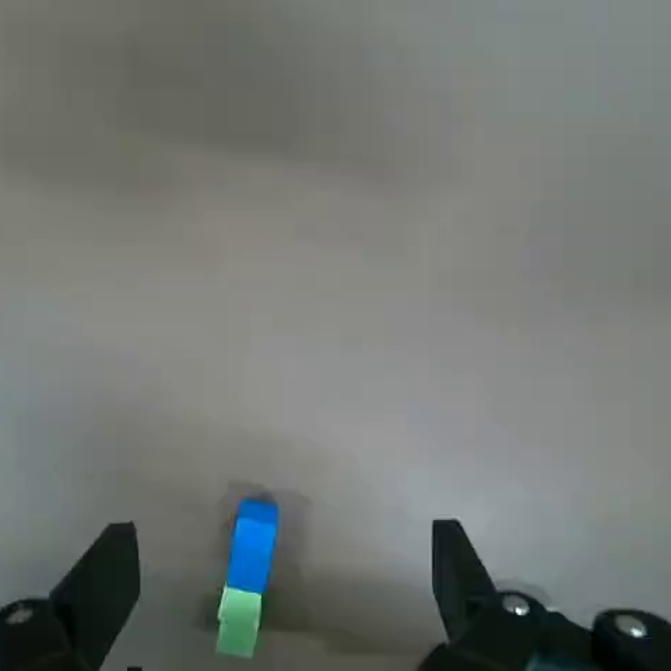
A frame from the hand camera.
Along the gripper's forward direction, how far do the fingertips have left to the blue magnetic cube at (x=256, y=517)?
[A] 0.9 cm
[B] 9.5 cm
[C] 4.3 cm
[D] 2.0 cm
[B]

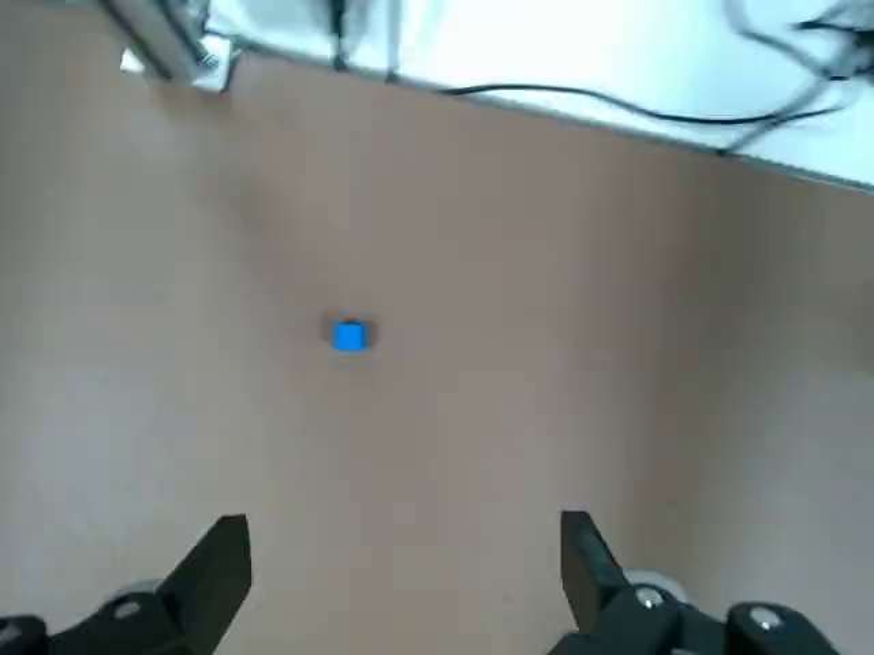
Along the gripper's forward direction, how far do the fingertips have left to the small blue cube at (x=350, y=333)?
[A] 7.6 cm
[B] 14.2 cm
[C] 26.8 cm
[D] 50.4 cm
[C]

